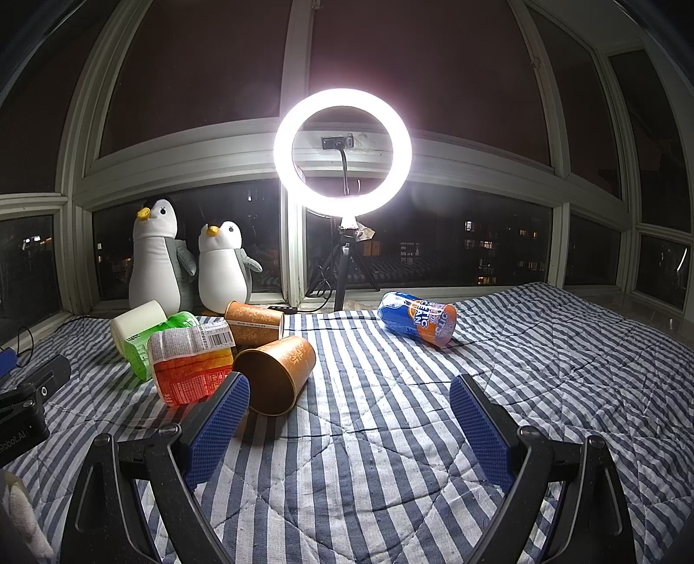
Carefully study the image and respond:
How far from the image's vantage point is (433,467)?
0.182 meters

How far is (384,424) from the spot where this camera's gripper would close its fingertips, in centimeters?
14.3

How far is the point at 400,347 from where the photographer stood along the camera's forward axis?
40.1 centimetres

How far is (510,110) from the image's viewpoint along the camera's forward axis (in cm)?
58.3

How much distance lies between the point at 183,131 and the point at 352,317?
0.612m

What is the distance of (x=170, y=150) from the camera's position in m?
0.468

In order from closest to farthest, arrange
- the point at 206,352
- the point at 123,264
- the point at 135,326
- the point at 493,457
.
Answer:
the point at 493,457 → the point at 206,352 → the point at 135,326 → the point at 123,264

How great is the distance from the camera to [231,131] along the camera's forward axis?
490mm

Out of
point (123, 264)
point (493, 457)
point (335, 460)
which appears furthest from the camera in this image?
point (123, 264)

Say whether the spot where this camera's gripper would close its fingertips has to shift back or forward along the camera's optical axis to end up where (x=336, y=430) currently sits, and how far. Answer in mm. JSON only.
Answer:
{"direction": "forward", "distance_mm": 106}

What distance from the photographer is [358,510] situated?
14.7 cm

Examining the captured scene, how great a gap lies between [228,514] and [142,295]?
53.3 centimetres

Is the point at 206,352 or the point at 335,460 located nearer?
the point at 335,460

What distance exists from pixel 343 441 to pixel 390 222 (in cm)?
57.1

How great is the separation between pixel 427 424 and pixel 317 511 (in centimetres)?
13.6

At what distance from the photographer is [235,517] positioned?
130 mm

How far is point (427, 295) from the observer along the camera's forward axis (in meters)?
0.702

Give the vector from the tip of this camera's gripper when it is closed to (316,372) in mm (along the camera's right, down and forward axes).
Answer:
(-42, 55, 207)

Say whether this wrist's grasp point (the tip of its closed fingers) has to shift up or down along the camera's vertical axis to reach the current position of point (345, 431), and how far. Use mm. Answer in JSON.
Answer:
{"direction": "down", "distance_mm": 87}

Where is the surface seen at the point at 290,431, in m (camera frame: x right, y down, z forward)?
(-0.054, 0.124, 0.229)

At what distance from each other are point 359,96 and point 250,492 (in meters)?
0.555

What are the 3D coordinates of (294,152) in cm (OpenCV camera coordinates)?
(-11.7, -32.7, 51.4)

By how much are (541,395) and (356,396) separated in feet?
0.749

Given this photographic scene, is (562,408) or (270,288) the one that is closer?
(562,408)

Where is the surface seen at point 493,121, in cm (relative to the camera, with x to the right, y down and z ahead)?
(44.5, -54.9, 59.2)

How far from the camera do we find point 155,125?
0.460 m

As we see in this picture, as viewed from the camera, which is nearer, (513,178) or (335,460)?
(335,460)
